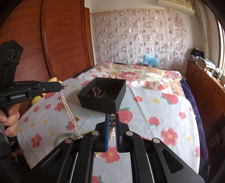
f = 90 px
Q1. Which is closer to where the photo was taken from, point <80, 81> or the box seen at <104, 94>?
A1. the box seen at <104, 94>

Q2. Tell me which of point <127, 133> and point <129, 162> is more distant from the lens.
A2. point <129, 162>

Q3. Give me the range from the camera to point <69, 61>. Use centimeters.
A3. approximately 100.7 centimetres

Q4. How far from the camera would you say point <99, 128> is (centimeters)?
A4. approximately 9.0 centimetres

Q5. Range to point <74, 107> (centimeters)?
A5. approximately 29.2 centimetres

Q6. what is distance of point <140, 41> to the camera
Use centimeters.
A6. approximately 164.1 centimetres

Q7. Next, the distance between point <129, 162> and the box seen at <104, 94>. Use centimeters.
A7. approximately 23.2 centimetres

